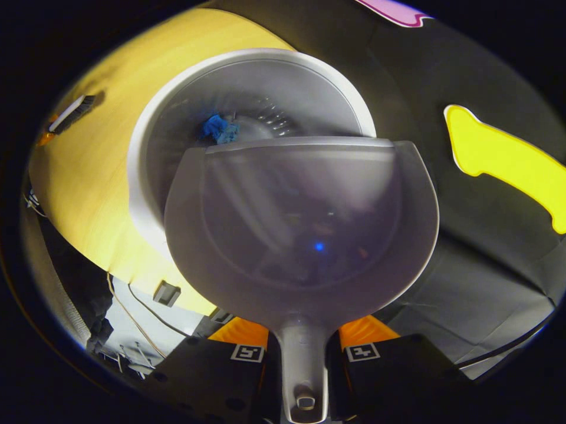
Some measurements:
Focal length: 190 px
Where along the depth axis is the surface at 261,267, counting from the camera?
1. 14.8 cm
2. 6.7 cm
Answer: 1
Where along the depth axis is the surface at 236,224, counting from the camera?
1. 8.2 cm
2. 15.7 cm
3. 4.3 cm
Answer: 2
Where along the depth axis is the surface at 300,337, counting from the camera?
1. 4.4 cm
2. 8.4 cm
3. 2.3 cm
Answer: 2
